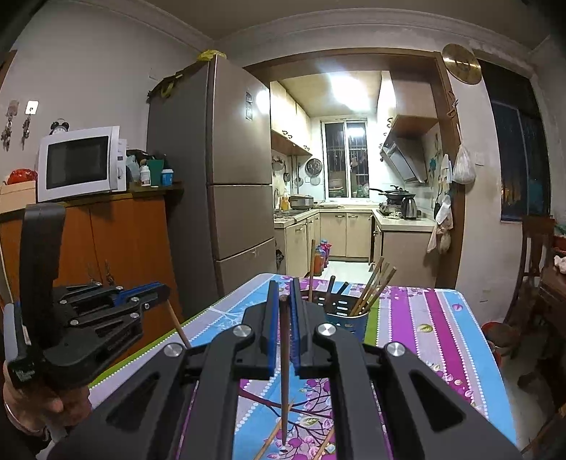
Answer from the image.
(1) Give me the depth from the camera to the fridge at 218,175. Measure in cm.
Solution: 97.5 centimeters
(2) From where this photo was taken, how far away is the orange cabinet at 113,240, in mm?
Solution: 712 millimeters
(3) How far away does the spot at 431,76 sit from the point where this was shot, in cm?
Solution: 114.3 centimeters
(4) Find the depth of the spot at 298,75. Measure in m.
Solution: 1.576 meters
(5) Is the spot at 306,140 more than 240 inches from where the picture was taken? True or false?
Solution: False
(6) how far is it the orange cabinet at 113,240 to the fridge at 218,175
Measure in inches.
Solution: 21.9 inches
